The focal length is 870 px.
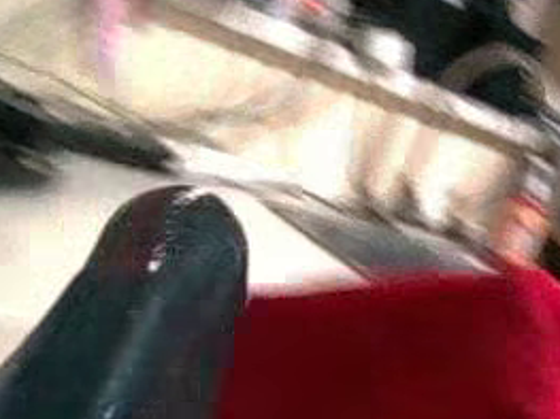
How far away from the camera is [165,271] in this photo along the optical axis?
0.260 ft

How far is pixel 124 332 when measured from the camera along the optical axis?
0.229 feet

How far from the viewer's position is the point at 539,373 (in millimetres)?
99

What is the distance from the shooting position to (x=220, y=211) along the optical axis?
96 millimetres

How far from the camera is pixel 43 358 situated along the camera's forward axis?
0.222ft

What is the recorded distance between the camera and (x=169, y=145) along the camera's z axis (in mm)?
1194

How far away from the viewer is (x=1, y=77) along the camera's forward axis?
40.66 inches

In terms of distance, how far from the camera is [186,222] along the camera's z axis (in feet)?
0.29

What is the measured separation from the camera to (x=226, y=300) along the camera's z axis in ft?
0.29
